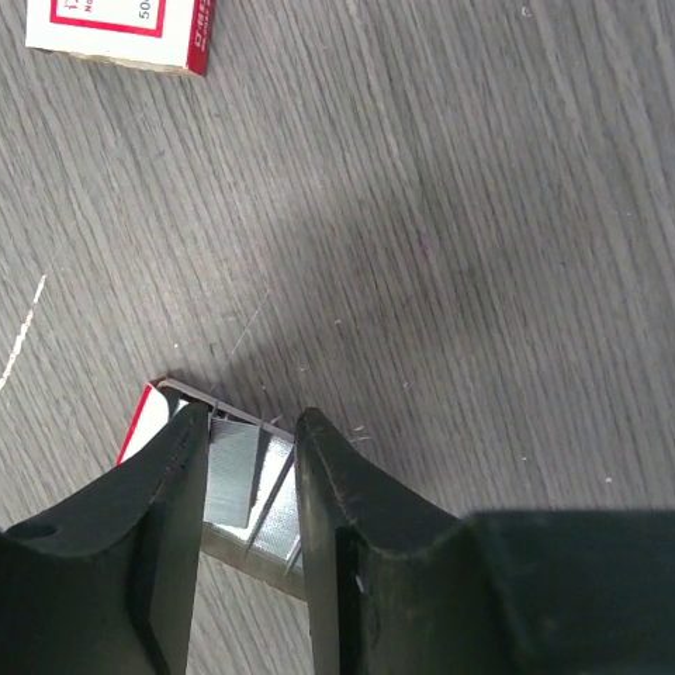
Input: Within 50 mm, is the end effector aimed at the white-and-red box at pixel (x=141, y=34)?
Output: no
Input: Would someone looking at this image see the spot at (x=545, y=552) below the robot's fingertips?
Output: yes
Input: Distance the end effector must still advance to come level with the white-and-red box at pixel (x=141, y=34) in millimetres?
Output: 56 mm
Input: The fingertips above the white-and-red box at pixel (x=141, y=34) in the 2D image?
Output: no
